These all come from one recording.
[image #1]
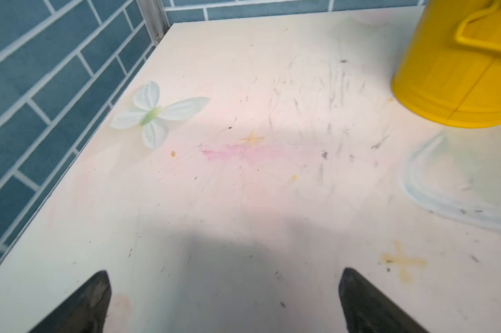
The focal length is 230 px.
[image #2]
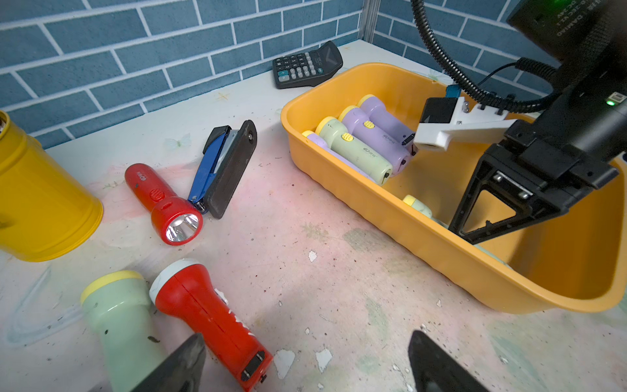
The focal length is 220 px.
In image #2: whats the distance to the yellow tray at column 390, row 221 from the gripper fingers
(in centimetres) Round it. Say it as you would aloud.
Seventeen centimetres.

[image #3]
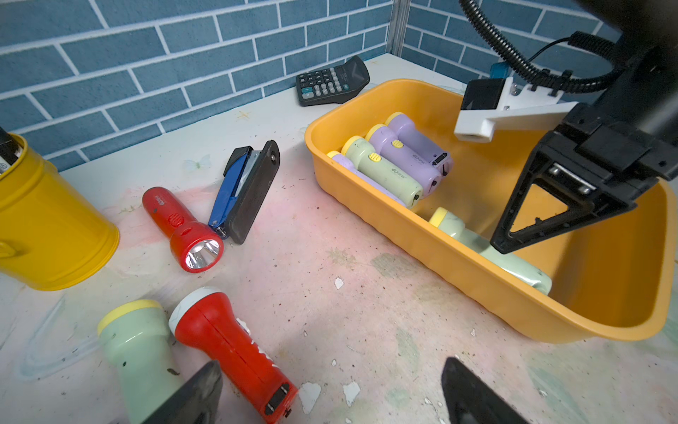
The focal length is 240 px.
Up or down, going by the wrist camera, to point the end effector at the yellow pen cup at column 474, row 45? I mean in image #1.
Up.

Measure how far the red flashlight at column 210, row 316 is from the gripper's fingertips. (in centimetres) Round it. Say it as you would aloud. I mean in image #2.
Twelve centimetres.

